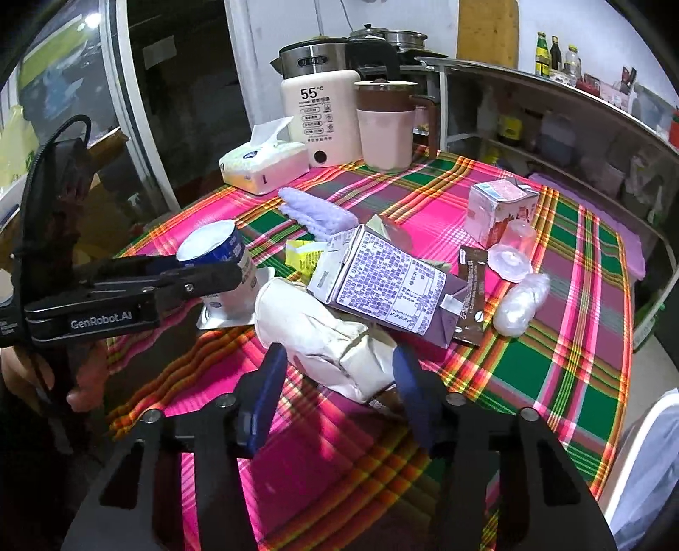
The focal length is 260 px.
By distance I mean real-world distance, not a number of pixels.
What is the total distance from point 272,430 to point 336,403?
41 mm

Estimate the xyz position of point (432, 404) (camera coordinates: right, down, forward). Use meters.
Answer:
(0.031, 0.038, 0.074)

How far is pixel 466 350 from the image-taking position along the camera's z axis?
14.9cm

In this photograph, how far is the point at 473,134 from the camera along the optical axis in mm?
882

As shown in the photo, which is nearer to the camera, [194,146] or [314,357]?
[314,357]

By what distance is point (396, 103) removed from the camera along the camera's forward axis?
0.27 meters

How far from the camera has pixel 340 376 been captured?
0.392 feet

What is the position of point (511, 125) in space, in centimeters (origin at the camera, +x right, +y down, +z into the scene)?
(70.7, -64.9, 73.5)

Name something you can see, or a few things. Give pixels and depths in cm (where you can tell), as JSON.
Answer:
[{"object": "lined bin", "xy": [654, 466]}, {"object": "clear cup", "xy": [512, 250]}, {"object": "pink carton", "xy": [496, 207], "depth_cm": 18.0}, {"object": "flattened purple-printed carton", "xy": [386, 288], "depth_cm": 11.0}, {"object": "crumpled white paper bag", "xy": [322, 335], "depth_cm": 12.0}, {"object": "brown wrapper", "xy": [470, 293]}]

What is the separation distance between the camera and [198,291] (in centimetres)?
13.3

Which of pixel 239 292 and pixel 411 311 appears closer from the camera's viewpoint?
pixel 411 311

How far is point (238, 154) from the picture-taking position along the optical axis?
345mm

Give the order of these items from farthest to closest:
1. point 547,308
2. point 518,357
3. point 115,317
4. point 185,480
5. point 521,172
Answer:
point 521,172, point 547,308, point 518,357, point 185,480, point 115,317

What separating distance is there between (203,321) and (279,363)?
0.12m

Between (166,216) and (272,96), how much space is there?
0.80 metres

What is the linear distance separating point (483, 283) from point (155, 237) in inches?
16.07

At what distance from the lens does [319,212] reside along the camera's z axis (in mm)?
239

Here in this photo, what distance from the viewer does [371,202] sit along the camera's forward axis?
287 millimetres
